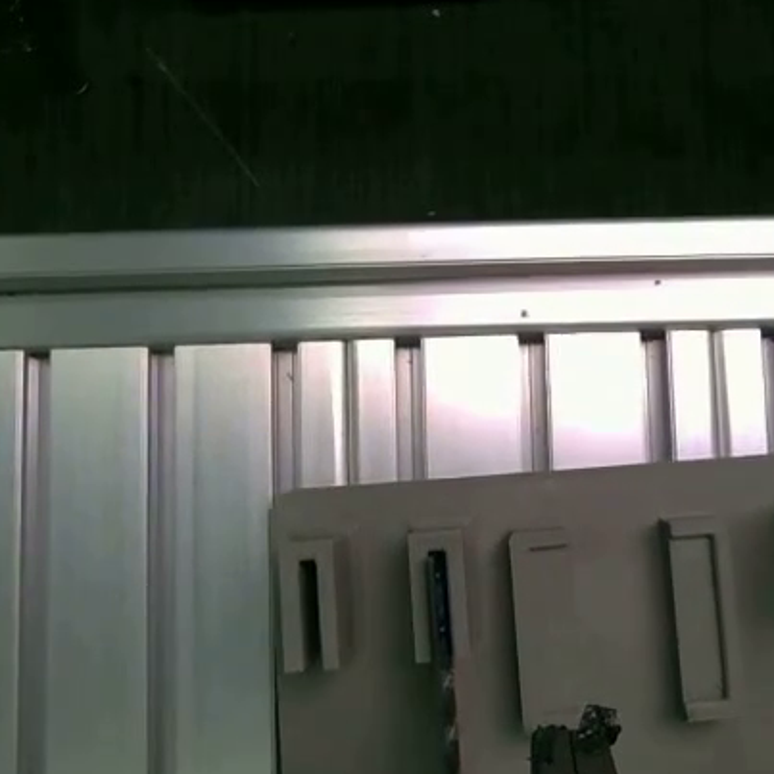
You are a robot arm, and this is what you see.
Question: If you measured the grey plastic holder block at <314, 569> with a tape, what would you get along its longest side (m)?
Answer: 0.035 m

